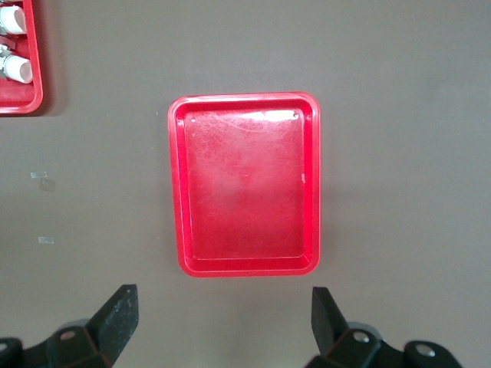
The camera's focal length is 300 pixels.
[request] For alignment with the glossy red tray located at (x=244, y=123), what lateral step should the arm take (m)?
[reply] Right 0.010 metres
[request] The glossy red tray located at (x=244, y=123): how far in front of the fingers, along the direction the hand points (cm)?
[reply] About 40.0 centimetres
